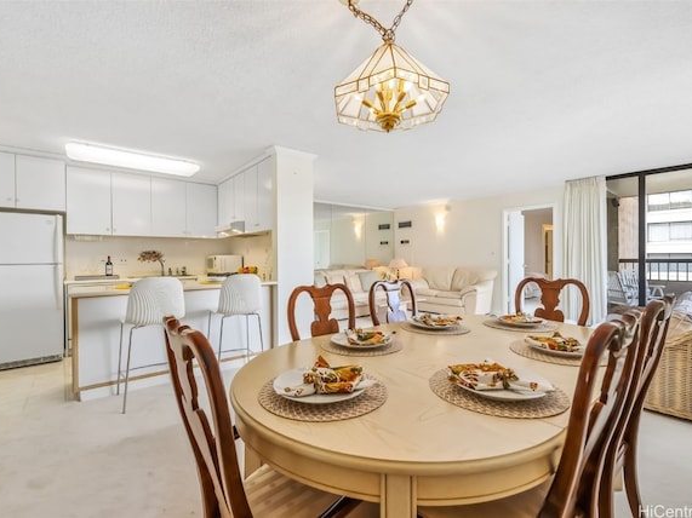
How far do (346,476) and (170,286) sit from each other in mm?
2408

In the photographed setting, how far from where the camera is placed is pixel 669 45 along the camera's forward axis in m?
1.80

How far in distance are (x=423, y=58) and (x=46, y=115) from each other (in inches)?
114

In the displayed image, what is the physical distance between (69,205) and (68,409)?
8.43 ft

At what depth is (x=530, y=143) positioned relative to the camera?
3404 mm

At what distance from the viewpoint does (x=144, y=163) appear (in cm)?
373

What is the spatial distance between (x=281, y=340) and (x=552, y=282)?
2.42 m

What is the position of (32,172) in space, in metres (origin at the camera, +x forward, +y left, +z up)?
(3.61, 3.27, 0.90)

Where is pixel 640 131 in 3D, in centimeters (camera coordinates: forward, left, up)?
(308, -268, 116)

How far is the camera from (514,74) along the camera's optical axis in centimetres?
210

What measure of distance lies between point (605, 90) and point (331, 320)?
239 cm

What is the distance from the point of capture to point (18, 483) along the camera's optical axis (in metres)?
1.70

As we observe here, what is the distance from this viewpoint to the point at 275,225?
11.1 feet

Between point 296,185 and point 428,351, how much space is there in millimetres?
2578

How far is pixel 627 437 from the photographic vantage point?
1204 mm

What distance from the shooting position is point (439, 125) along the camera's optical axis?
2.94 metres

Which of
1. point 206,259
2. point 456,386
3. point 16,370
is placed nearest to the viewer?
point 456,386

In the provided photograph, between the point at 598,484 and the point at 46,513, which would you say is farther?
the point at 46,513

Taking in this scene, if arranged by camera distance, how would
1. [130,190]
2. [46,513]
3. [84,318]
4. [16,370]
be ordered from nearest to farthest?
[46,513] < [84,318] < [16,370] < [130,190]

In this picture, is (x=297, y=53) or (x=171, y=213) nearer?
(x=297, y=53)

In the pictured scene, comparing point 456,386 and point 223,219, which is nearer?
point 456,386

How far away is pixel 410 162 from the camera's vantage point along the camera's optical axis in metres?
4.12

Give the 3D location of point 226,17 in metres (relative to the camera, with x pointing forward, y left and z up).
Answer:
(1.61, 0.56, 1.13)
